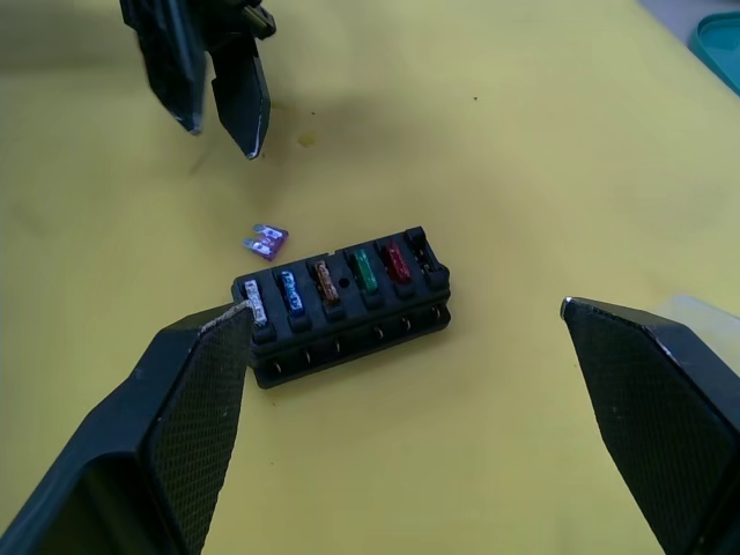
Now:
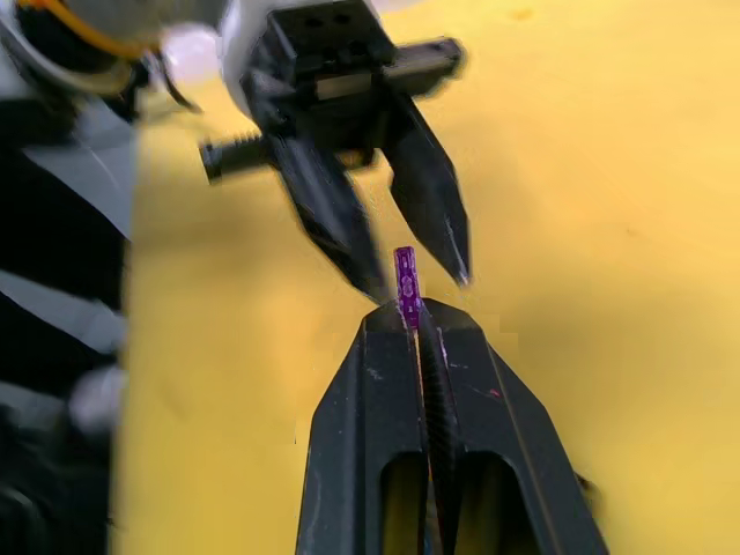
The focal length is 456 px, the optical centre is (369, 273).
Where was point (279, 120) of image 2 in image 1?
out of view
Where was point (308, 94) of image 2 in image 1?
out of view
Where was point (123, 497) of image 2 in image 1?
out of view
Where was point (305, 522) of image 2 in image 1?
on the gripper
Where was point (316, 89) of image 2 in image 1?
out of view
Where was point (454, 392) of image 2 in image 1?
on the gripper
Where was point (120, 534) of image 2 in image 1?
out of view
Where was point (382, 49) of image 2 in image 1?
out of view
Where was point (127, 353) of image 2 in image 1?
out of view
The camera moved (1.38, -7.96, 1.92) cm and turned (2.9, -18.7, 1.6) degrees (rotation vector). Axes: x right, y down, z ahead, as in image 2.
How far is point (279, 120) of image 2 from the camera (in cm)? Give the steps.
Same point in image 1: out of view, so can't triangulate
Depth ≈ 15.3 cm
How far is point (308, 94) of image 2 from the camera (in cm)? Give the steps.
Same point in image 1: out of view, so can't triangulate
Depth ≈ 14.9 cm
